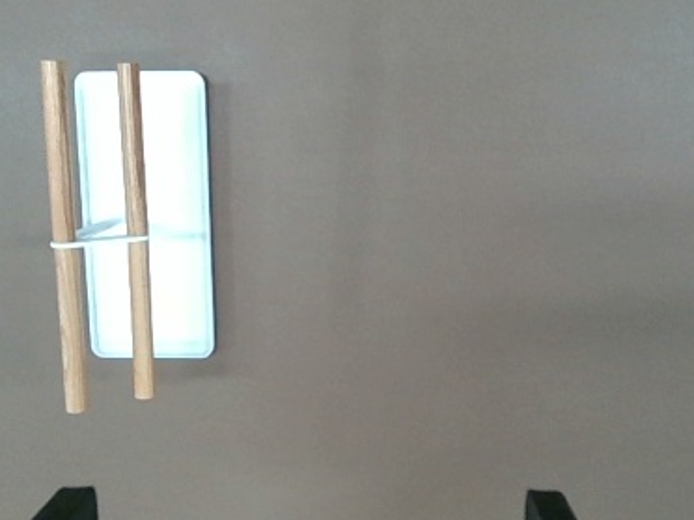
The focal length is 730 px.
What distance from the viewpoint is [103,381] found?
0.634 meters

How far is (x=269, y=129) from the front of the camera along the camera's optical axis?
1.949 ft

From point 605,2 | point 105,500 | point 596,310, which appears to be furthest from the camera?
point 105,500

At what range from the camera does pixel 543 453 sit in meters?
0.634

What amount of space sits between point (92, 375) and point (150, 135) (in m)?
0.217

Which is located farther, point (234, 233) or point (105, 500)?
point (105, 500)

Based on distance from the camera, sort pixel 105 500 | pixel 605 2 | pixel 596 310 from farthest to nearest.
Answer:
pixel 105 500 > pixel 596 310 > pixel 605 2

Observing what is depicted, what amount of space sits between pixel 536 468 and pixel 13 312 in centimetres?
47.6

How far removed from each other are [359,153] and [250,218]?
105 mm

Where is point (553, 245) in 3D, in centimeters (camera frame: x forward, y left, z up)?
(60.3, -17.2, 1.2)

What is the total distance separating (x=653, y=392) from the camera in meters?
0.622

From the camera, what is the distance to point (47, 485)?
652 mm

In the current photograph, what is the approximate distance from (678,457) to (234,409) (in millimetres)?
394

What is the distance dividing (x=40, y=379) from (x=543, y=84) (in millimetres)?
497

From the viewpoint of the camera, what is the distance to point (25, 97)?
596 mm

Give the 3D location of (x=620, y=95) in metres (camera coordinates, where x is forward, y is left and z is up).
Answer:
(0.581, -0.221, 0.133)

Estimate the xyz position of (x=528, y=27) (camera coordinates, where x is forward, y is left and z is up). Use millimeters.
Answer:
(575, -145, 186)

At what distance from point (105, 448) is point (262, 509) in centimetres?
15.0

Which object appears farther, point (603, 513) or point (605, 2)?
point (603, 513)

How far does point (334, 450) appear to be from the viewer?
639 millimetres

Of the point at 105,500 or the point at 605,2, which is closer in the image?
the point at 605,2

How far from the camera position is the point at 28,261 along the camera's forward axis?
61.8 cm

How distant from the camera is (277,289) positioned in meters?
0.616
